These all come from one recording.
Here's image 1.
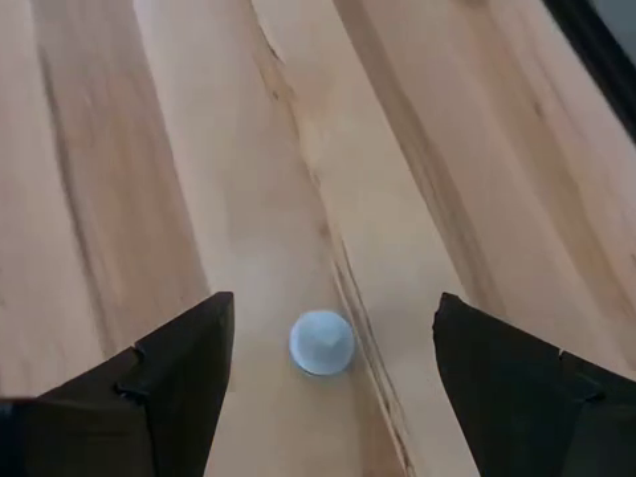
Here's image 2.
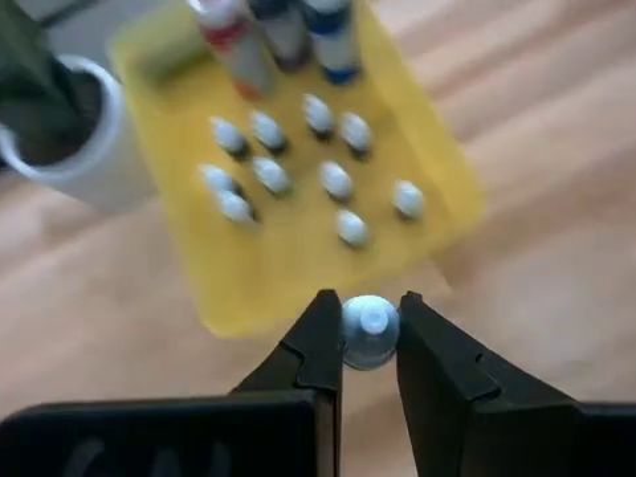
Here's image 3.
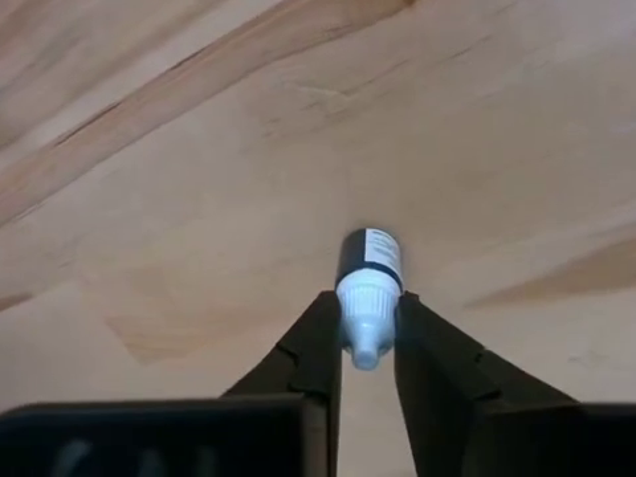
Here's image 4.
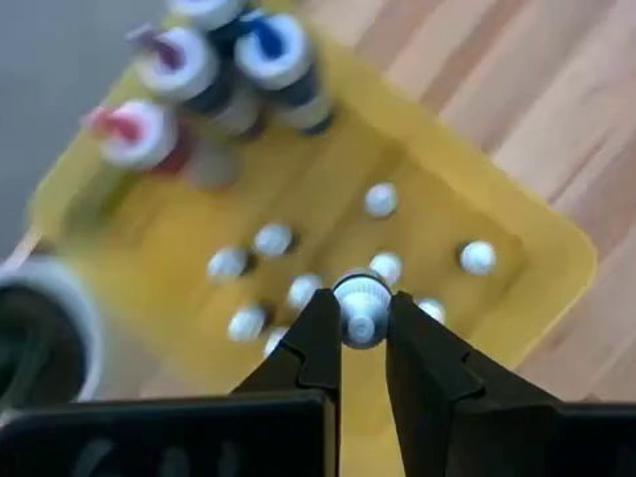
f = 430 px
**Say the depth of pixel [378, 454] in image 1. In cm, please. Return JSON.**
{"value_cm": 14.1}

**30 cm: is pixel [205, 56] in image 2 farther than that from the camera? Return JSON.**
{"value": true}

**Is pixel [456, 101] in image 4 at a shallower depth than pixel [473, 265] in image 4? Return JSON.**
{"value": false}

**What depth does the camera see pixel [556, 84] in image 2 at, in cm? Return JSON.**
{"value_cm": 32.7}

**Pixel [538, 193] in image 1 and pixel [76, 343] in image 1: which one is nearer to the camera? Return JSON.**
{"value": "pixel [76, 343] in image 1"}

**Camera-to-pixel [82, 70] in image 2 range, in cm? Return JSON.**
{"value_cm": 32.0}

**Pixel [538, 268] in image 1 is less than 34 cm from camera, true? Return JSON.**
{"value": true}

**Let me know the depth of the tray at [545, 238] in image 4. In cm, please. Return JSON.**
{"value_cm": 25.8}

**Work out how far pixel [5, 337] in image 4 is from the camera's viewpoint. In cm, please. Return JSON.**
{"value_cm": 22.5}

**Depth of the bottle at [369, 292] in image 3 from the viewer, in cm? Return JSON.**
{"value_cm": 10.1}

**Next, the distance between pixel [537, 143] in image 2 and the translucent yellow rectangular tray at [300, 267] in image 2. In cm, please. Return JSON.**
{"value_cm": 20.3}

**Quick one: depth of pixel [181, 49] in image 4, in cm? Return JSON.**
{"value_cm": 19.7}

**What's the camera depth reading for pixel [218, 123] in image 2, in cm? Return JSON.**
{"value_cm": 31.7}

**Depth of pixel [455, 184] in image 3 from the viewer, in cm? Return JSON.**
{"value_cm": 12.4}

